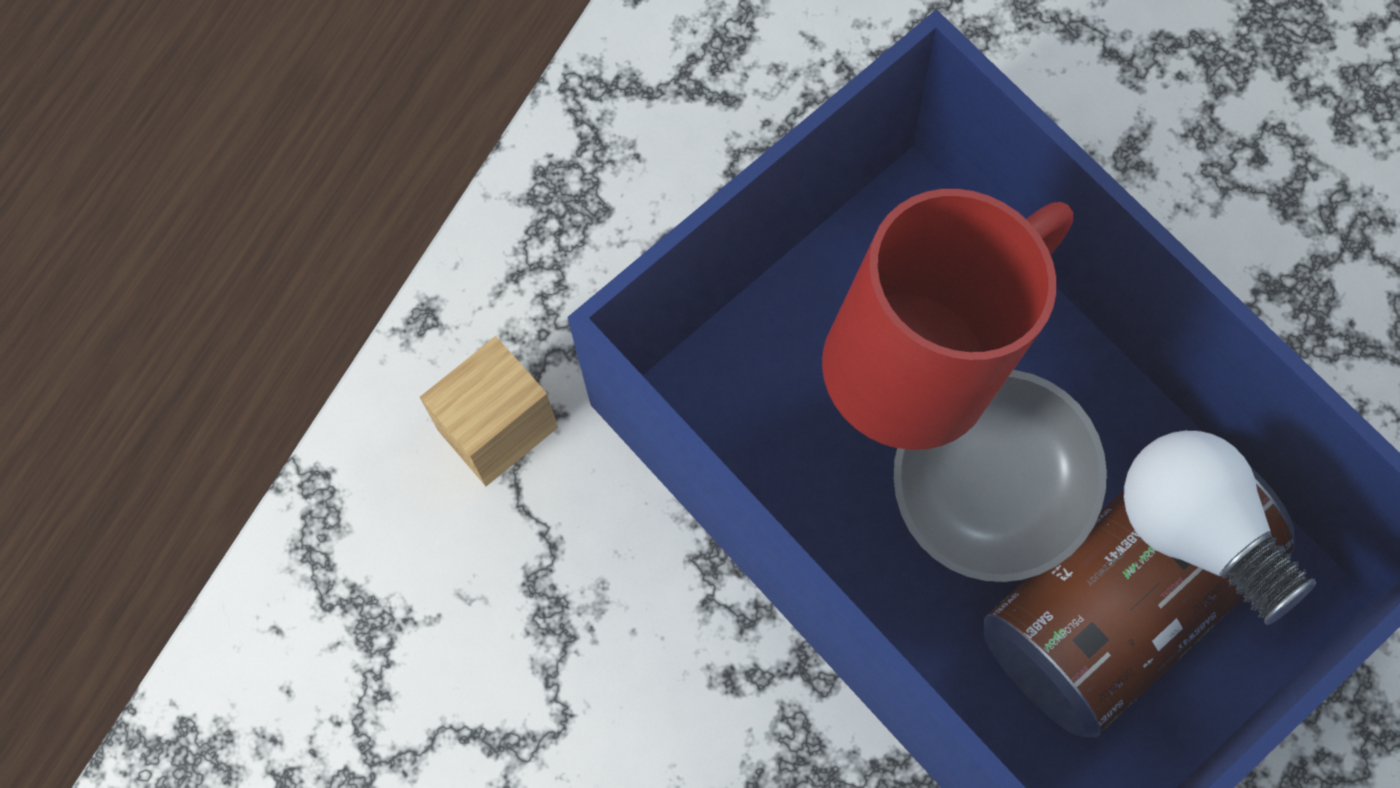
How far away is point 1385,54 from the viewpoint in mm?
928

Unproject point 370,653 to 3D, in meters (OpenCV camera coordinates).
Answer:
(-0.143, 0.113, 0.855)

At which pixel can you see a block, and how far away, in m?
(490, 410), 0.832 m

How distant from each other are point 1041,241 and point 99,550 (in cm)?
105.5

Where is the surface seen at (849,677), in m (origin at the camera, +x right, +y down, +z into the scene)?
(0.063, 0.119, 0.826)

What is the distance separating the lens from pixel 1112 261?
82.5 centimetres

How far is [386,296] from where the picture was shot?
1634mm

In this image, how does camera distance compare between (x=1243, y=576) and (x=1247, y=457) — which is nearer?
(x=1243, y=576)

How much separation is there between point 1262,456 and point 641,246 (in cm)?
29.2

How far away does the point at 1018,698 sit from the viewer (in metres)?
0.840

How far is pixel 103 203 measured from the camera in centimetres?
166.5

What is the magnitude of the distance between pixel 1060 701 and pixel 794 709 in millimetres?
117

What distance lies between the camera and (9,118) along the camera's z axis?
1691 millimetres

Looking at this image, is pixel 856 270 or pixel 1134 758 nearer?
pixel 1134 758

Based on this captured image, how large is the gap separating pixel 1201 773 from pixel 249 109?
114.5 cm

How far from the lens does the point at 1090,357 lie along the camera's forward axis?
2.901ft

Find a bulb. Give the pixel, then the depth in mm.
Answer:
[1212,518], 748 mm

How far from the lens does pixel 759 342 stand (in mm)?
890

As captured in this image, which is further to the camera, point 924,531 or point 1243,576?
point 924,531
